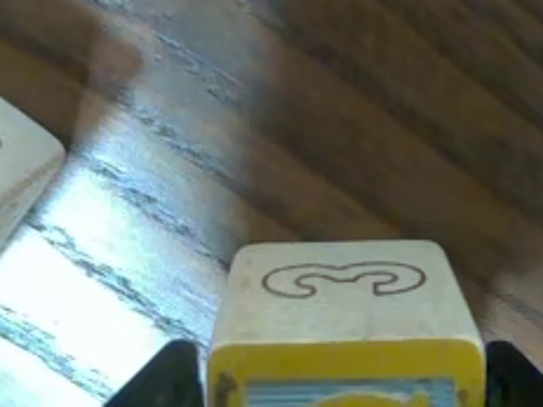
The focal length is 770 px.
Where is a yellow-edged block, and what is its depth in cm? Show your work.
Pixel: (349, 358)
Endpoints: (210, 390), (483, 390)
Apparent size = 483 − 210 = 273 px
Actual size ≈ 2.8 cm
Distance from the camera = focal length × actual size ÷ apparent size = 770 × 2.8 ÷ 273 = 7.9 cm
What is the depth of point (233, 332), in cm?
8.0
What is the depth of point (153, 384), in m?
0.082
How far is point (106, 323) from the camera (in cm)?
11.1
